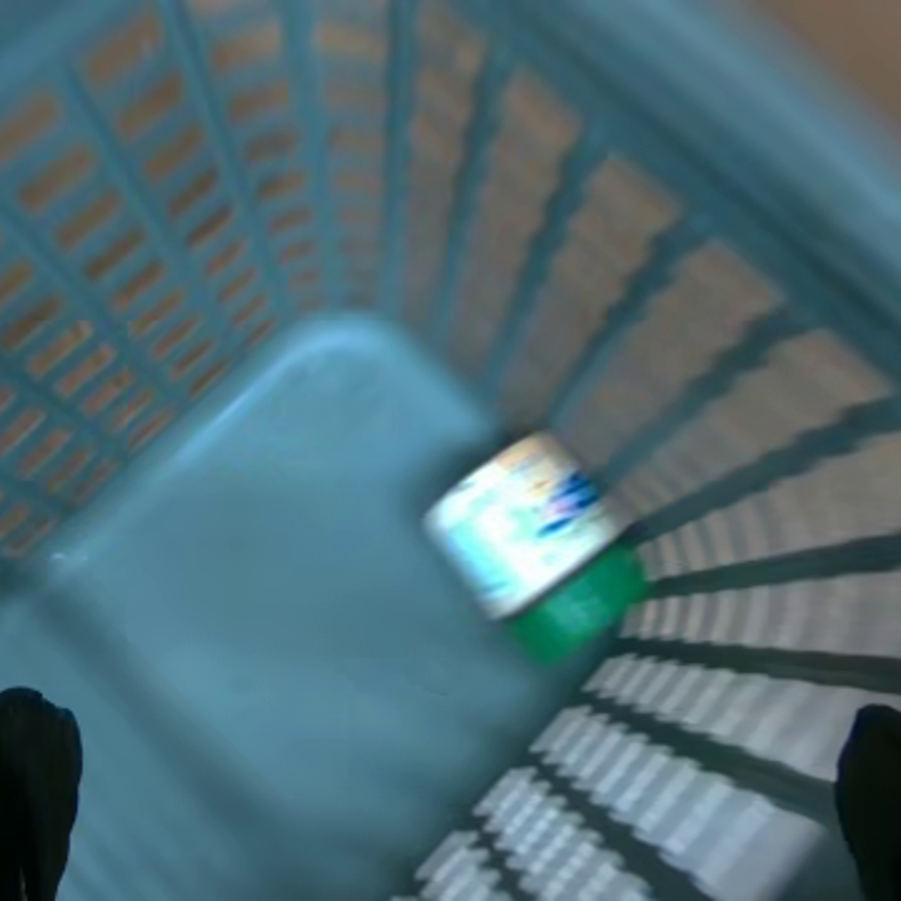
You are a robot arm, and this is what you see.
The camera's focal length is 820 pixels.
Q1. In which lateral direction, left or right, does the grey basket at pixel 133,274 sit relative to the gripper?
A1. From what I can see, left.

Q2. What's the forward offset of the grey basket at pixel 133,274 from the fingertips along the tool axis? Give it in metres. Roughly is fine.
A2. I'd say 0.22 m.

